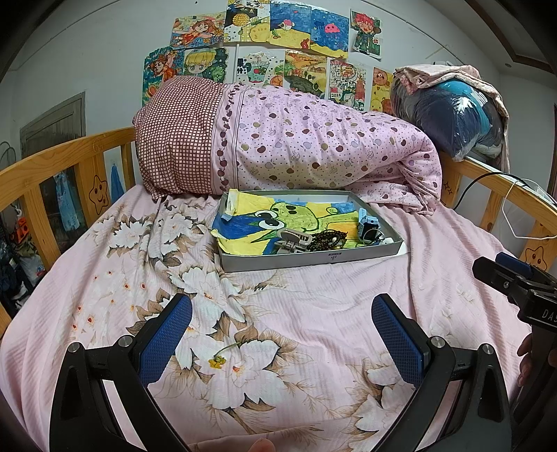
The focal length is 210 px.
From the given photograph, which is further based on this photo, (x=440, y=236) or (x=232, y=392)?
(x=440, y=236)

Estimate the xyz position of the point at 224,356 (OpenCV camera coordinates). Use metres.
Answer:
(-0.060, 0.132, 0.198)

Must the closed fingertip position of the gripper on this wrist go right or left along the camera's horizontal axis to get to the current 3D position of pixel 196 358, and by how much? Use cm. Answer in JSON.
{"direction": "left", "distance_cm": 8.9}

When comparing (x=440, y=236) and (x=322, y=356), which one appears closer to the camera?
(x=322, y=356)

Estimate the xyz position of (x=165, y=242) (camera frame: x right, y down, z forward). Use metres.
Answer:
(-0.217, 0.016, 0.365)

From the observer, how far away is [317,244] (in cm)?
37.8

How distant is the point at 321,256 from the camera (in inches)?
13.56

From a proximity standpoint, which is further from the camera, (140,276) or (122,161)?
(122,161)

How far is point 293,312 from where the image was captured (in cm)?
25.9

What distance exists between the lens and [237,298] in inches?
10.70

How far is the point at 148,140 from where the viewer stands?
45.3 centimetres

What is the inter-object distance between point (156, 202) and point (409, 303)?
1.981 ft

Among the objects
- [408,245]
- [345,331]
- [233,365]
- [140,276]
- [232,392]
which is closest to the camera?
[232,392]

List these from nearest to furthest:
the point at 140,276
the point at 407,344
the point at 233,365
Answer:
the point at 407,344 < the point at 233,365 < the point at 140,276

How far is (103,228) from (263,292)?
0.339m

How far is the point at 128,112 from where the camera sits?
86.0 centimetres

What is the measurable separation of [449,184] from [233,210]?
0.729 m

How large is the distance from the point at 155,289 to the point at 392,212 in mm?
602

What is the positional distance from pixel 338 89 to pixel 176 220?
47.11 inches

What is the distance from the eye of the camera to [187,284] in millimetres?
267

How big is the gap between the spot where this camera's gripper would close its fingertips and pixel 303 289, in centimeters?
18.0

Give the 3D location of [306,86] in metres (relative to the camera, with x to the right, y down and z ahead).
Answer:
(0.157, -0.856, 1.017)

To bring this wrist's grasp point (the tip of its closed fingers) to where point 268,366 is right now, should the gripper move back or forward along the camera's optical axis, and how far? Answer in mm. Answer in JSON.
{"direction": "forward", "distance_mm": 60}

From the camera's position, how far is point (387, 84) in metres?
1.050

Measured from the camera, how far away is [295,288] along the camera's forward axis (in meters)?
0.301

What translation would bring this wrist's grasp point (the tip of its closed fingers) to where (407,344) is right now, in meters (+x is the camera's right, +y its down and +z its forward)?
(0.050, 0.008, -0.067)

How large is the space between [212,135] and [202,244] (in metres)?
0.288
